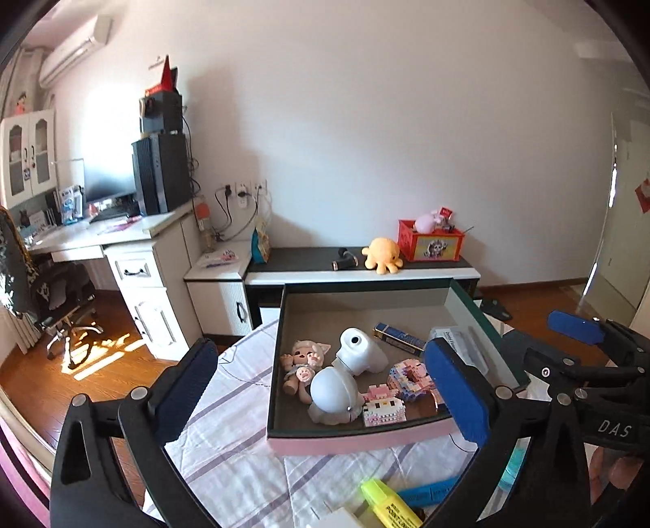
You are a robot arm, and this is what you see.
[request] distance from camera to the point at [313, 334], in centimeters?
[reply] The point at [313, 334] sits about 35.2 centimeters away.
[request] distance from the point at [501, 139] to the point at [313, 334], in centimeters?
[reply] Around 170.3 centimeters, point to point.
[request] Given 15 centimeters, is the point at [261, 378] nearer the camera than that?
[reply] no
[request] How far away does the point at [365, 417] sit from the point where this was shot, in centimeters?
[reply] I'd say 21.4 centimeters.
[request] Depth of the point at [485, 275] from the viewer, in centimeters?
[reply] Roughly 158.7 centimeters.
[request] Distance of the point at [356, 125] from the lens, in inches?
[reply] About 45.1 inches from the camera.
